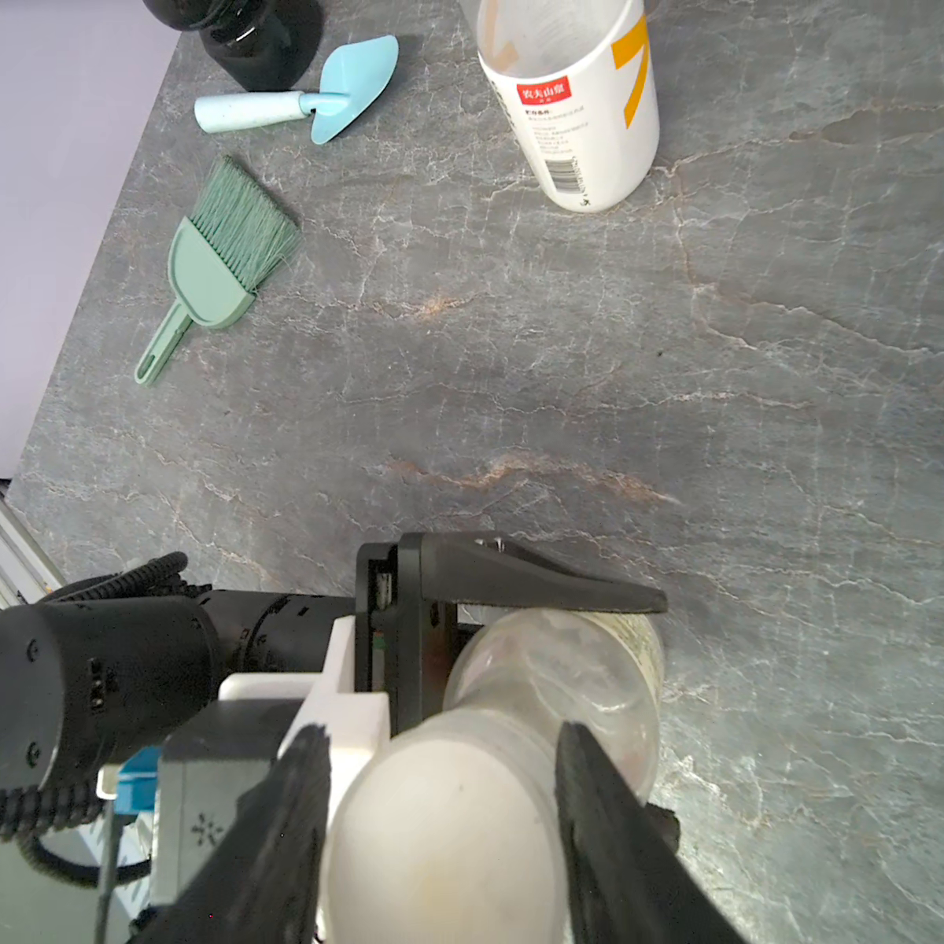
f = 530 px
Prompt: Which ways, and how much each, should the gripper shift so its fingertips land on the green hand brush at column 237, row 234 (mm)? No need to be exact.
Response: Left 167 mm, up 49 mm, forward 397 mm.

Prompt: the depth at the white cap (mm)? No need to be exact.
Response: 77 mm.

